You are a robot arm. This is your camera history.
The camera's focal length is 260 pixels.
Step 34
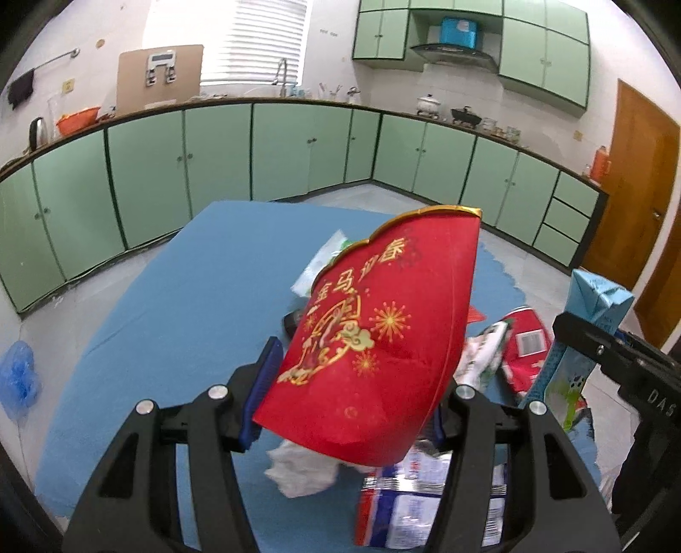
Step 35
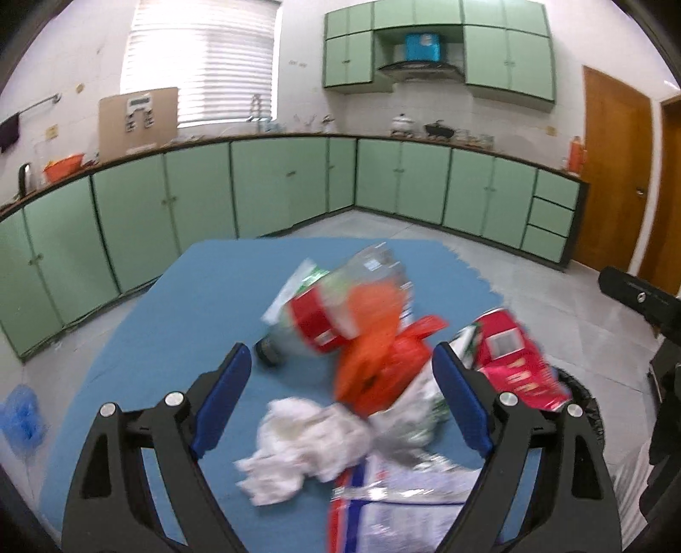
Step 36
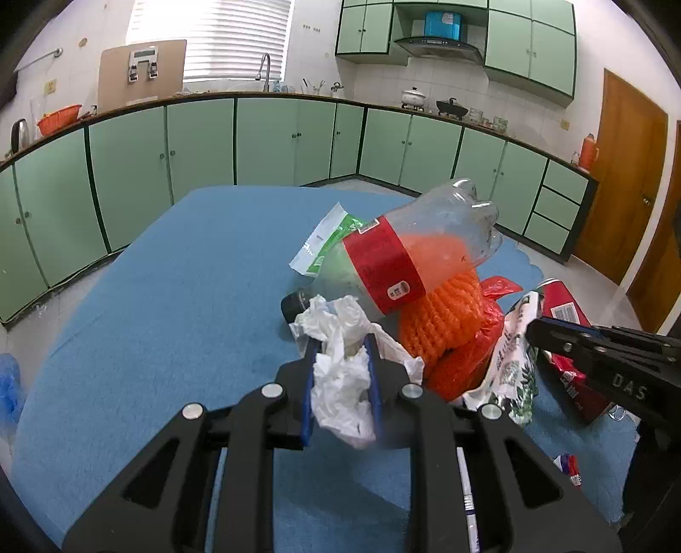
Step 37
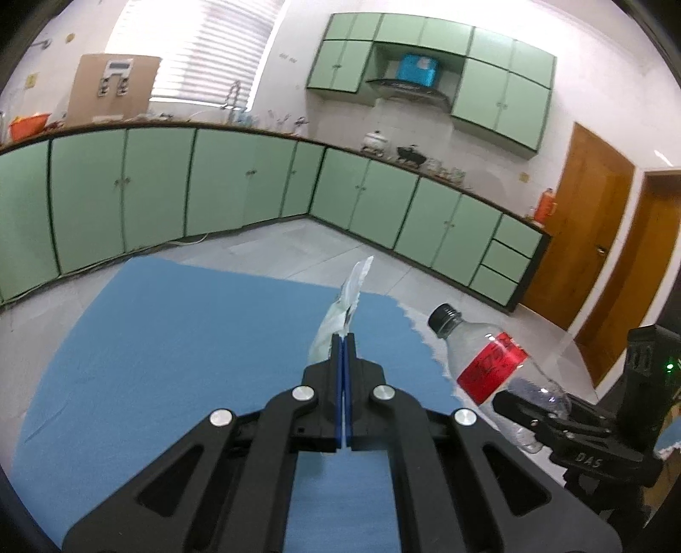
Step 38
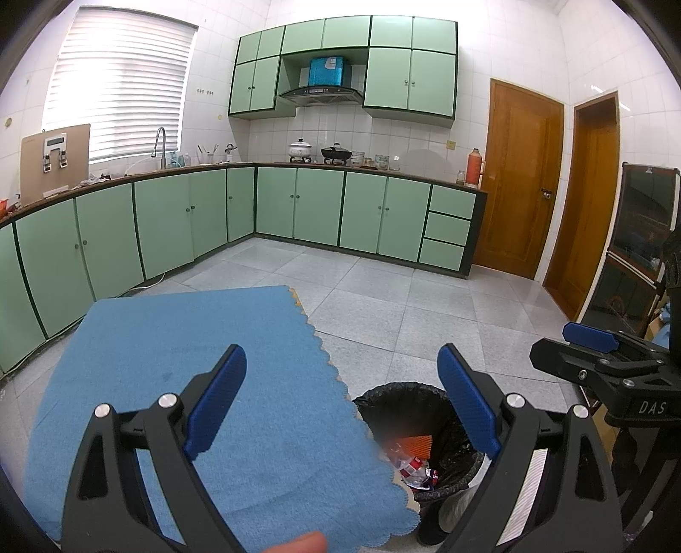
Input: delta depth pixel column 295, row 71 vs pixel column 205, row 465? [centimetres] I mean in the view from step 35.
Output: About 183.5 cm.
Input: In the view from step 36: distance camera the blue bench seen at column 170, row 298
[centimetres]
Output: About 20.3 cm.
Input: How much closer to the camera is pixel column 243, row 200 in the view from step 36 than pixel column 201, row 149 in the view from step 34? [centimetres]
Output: 77.4 cm.
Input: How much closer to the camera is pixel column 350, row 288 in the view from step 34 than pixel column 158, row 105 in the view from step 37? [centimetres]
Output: 106.6 cm.
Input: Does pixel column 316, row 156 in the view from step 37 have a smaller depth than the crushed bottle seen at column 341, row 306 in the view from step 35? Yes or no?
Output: No.
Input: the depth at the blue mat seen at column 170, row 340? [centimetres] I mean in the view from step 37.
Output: About 28.2 cm.
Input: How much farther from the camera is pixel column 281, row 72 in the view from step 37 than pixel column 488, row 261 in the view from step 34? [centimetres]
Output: 148.6 cm.
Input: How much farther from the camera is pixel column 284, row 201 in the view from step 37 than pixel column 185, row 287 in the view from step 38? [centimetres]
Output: 60.5 cm.
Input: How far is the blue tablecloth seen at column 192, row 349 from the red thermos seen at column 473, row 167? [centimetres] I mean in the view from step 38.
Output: About 228.2 cm.
